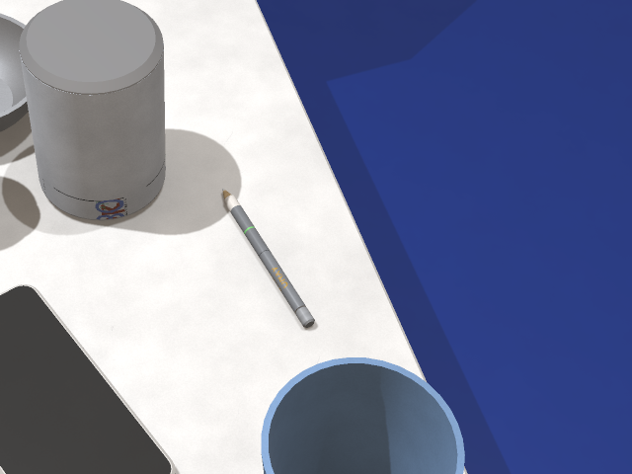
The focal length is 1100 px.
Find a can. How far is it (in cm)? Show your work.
Location: (96, 106)
Edge pixels: (29, 111), (164, 108)
Apparent size = √((164 - 29)² + (111 - 108)²) = 135 px
Actual size ≈ 7.1 cm
Distance = focal length · actual size / apparent size = 1100 · 7.1 / 135 = 57.9 cm
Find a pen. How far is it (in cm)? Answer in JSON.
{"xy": [269, 260], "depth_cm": 62.0}
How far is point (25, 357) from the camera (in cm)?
56.5
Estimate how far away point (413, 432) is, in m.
0.483
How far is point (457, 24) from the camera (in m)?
1.746
